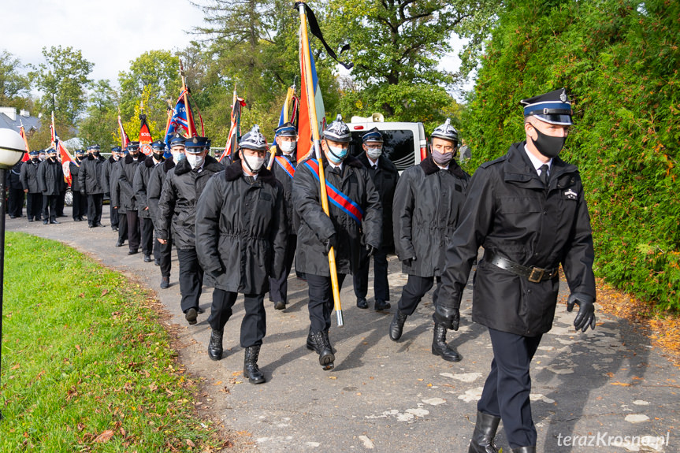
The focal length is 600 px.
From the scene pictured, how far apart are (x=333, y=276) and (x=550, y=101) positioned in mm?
2634

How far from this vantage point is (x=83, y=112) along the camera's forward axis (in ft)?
246

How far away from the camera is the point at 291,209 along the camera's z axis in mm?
8156

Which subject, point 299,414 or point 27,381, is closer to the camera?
point 299,414

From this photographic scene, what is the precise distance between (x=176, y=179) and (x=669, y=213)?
587cm

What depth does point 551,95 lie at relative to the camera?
3508 mm

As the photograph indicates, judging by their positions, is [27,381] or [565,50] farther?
[565,50]

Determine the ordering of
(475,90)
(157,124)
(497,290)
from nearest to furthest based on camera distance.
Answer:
(497,290) < (475,90) < (157,124)

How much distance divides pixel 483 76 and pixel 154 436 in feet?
33.6

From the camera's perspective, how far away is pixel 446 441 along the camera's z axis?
402 centimetres

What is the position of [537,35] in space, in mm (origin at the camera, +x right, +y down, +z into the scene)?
(3453, -3329, 10484)

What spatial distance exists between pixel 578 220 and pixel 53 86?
260 feet

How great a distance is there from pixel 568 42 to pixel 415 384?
6.82 m

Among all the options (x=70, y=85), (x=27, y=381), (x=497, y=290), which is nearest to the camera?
(x=497, y=290)

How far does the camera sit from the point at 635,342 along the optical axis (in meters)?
6.21

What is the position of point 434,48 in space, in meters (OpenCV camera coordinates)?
(4.01, -7.56, 25.48)

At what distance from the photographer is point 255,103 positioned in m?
38.2

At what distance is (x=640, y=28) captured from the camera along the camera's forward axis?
6.79 metres

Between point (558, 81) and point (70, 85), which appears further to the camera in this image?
point (70, 85)

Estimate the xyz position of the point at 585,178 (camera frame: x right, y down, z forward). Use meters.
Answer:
(3.46, -0.68, 8.46)

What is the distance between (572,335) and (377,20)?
69.3 ft

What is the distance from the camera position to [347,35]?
2453 cm

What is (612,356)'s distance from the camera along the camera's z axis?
18.9 feet
